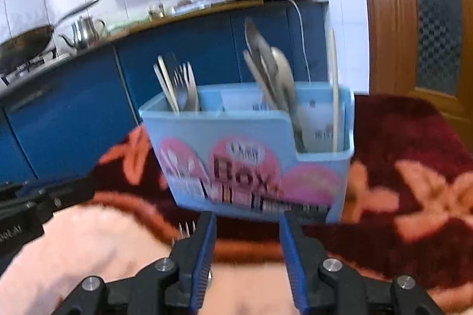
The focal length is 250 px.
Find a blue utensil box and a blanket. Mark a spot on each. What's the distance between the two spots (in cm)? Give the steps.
Blue utensil box: pixel (228, 159), depth ≈ 20.6 cm
Blanket: pixel (417, 214), depth ≈ 20.3 cm
Offset in the image plane ≈ 19.3 cm
Depth offset = 20.6 - 20.3 = 0.3 cm
Distance = √(offset in the image plane² + depth offset²) = √(19.3² + 0.3²) = 19.3 cm
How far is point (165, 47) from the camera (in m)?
0.731
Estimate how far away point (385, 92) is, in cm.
123.2
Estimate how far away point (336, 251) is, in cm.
18.9
